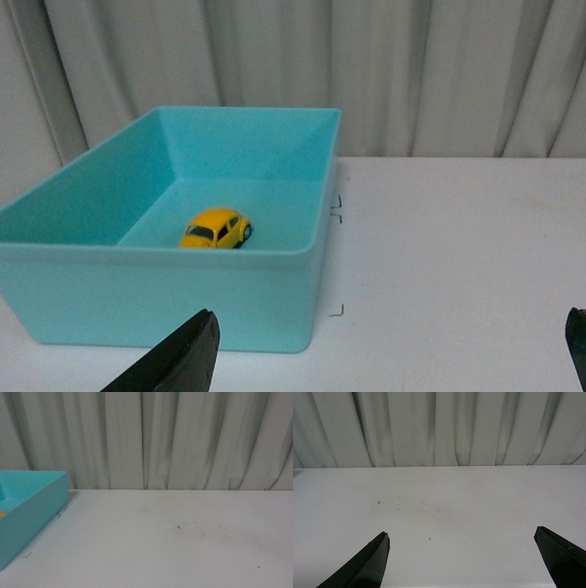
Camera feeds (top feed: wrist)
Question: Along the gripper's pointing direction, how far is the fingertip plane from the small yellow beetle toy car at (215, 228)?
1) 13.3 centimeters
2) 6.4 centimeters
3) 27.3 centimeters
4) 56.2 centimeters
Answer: 3)

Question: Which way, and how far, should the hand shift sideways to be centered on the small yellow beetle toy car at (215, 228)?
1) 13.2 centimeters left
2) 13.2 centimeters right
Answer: 1)

